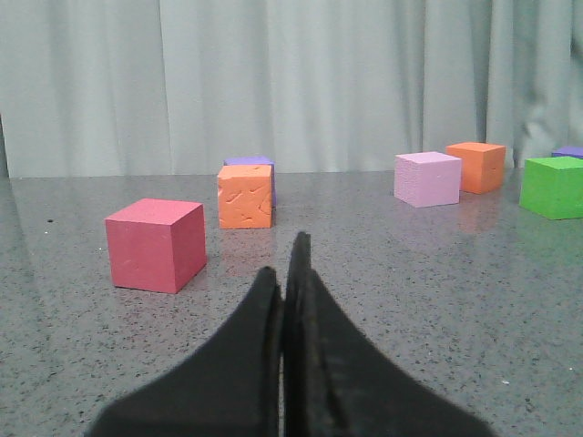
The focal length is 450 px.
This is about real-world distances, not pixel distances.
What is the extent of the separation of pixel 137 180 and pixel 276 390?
72.1cm

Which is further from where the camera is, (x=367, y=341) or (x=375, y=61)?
(x=375, y=61)

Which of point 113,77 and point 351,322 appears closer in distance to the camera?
point 351,322

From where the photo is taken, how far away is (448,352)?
28.5 centimetres

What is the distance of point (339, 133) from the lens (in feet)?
2.549

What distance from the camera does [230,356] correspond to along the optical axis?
7.4 centimetres

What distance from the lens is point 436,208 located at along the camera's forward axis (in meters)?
0.570

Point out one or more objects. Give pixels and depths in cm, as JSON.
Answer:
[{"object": "red cube", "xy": [156, 244], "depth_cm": 35.9}]

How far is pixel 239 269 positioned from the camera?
409 millimetres

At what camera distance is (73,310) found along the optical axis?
13.65 inches

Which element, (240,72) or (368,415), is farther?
(240,72)

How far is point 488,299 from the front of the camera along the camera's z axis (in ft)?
1.140

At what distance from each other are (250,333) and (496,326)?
0.280 meters

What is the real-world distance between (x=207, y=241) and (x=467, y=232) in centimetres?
28.2

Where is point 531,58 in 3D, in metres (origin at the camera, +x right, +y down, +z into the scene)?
(0.404, -0.236, 0.760)

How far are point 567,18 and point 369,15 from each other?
319 mm

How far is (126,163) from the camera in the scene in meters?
0.797

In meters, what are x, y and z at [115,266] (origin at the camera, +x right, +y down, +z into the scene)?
(-0.148, 0.057, 0.376)
